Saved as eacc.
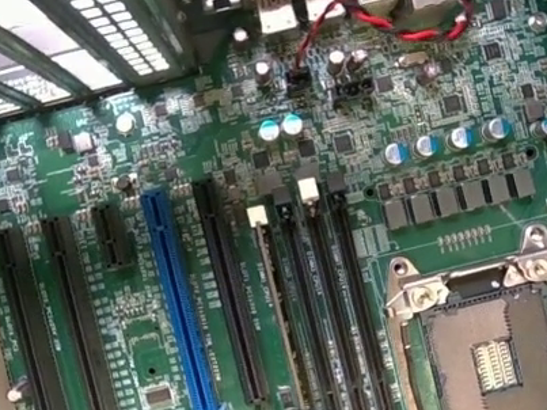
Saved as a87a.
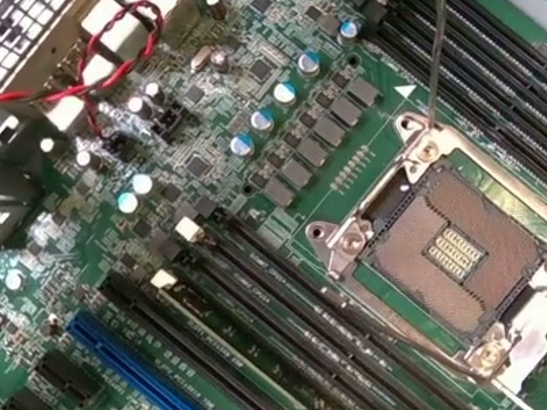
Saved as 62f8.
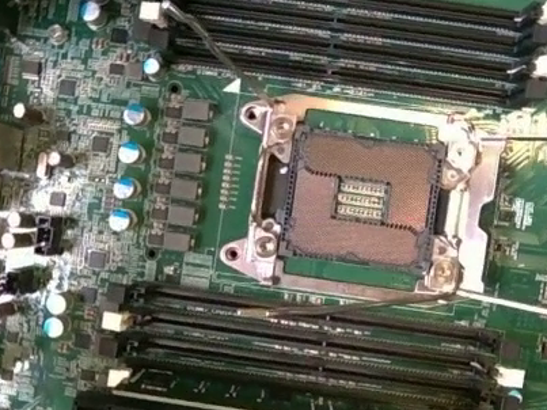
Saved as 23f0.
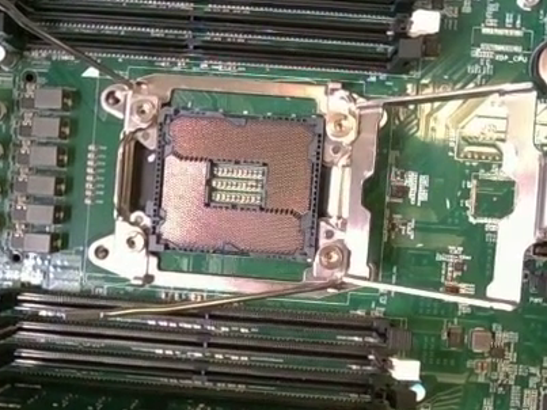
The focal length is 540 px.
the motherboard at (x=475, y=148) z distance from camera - 193 mm
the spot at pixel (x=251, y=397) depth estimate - 191 mm
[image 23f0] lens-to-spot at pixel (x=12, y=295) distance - 189 mm
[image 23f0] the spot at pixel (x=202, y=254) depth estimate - 194 mm
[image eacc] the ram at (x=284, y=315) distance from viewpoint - 213 mm
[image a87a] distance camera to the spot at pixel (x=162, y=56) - 218 mm
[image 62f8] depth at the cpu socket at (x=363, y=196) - 214 mm
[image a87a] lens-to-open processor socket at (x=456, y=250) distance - 213 mm
